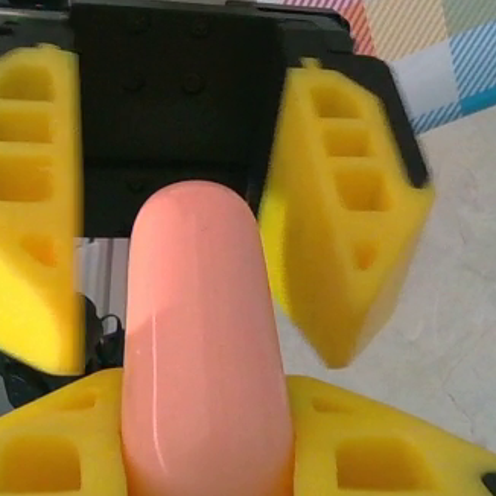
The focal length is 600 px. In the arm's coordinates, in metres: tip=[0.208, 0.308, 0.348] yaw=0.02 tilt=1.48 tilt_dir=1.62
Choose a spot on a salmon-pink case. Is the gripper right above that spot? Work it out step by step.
Salmon-pink case: pixel (193, 305)
Going straight down, the gripper lands at: (209, 410)
Gap right in the picture ≈ 0.007 m, after correcting for the viewing angle (in raw pixels, the point is left of the landing spot)
Gap up in the picture ≈ -0.005 m, after correcting for the viewing angle (in raw pixels, the point is above the landing spot)
Picture right, in the arm's axes = (cos(yaw), sin(yaw)) = (cos(0.02), sin(0.02)) = (1.000, 0.020)
Picture up, in the arm's axes = (-sin(yaw), cos(yaw)) = (-0.020, 1.000)
Move = gap right · picture right + gap up · picture up = 0.007 · (1.000, 0.020) + (-0.005) · (-0.020, 1.000) = (0.007, -0.005) m
Goal = tip + move = (0.208, 0.308) + (0.007, -0.005) = (0.215, 0.303) m
Length of the move = √(0.007² + (-0.005)²) = 0.009 m
Lined up (within 0.02 m)? 0.009 < 0.02, so yes
